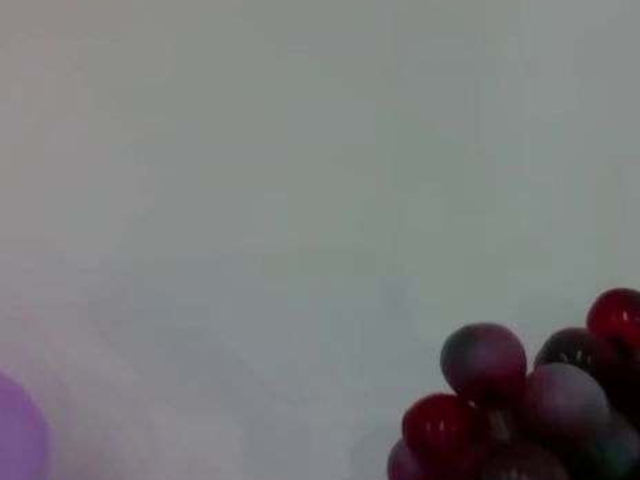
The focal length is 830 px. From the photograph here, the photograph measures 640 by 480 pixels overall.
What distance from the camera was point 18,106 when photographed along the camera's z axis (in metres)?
0.431

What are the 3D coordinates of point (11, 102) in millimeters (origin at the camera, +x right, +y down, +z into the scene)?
(-161, -72, 434)

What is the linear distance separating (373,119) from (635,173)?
0.111 meters

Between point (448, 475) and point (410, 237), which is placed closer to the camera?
point (448, 475)

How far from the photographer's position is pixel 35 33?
0.474 m

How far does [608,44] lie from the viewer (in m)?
0.370

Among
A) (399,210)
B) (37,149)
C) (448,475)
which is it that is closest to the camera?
(448,475)

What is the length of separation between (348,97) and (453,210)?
0.290 ft

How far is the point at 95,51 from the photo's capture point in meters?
0.450

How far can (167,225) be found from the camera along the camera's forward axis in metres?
0.351

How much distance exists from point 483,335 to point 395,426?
0.072 metres

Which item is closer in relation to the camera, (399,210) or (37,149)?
(399,210)

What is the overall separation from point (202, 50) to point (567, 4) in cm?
18.1

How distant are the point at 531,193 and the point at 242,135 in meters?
0.134

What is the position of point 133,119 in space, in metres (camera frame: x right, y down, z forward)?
(-0.091, -0.059, 0.405)

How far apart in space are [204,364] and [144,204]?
9.4cm

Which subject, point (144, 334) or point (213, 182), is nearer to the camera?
point (144, 334)

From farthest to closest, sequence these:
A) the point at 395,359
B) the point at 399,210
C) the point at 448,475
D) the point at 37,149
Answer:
the point at 37,149 > the point at 399,210 > the point at 395,359 > the point at 448,475

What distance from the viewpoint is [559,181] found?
0.324 m

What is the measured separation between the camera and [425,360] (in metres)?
0.283

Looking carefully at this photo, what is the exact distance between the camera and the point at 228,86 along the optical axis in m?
0.408

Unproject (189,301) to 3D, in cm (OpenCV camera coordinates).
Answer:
(-5.0, 2.4, 32.1)

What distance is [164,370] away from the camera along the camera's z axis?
301mm
